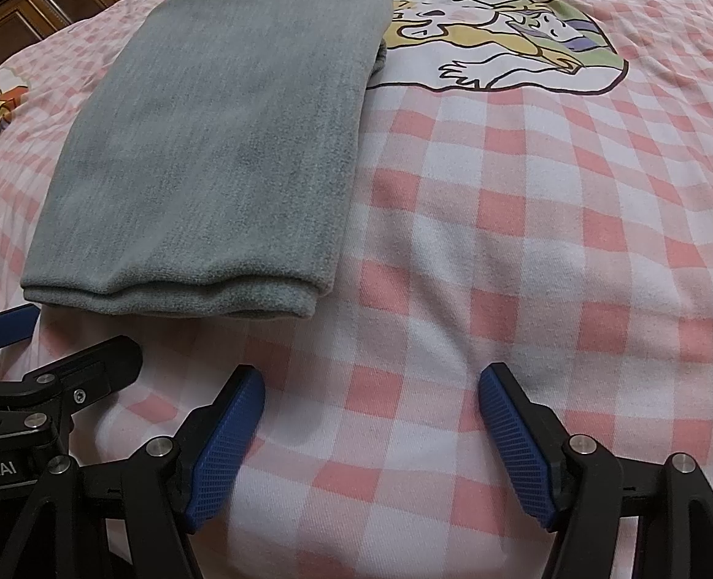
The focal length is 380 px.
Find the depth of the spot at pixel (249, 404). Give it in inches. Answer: The distance from the camera to the spot at pixel (249, 404) is 4.0 in.
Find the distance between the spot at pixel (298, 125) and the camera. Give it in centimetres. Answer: The range from the camera to the spot at pixel (298, 125) is 9.9 cm.
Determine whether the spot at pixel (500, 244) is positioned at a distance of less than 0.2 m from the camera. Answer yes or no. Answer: yes
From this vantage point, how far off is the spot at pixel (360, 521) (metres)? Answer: The camera is separated from the spot at pixel (360, 521) by 0.084 m.
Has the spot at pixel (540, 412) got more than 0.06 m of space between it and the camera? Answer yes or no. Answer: yes
